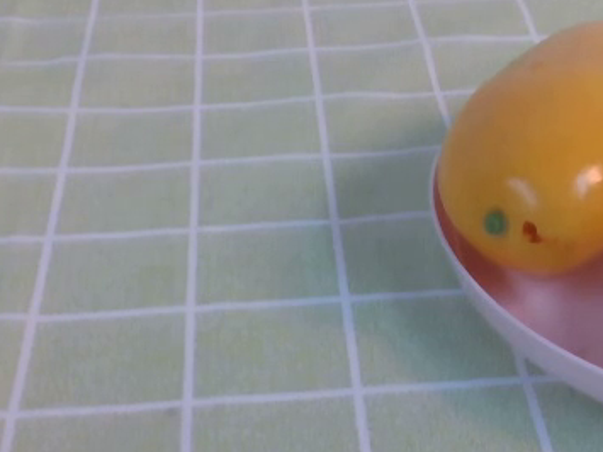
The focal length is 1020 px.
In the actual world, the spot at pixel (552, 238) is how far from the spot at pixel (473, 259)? about 40 millimetres
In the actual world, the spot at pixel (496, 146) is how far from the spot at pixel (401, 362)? about 67 millimetres
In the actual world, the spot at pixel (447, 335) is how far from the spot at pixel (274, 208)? about 84 millimetres
